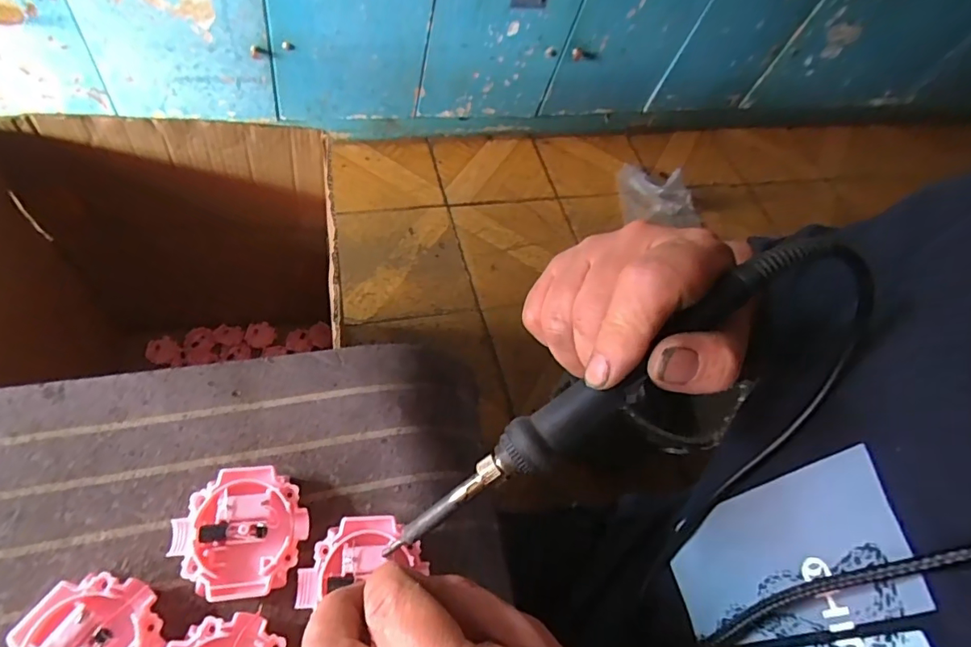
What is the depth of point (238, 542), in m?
0.214
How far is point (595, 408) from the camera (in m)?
0.194
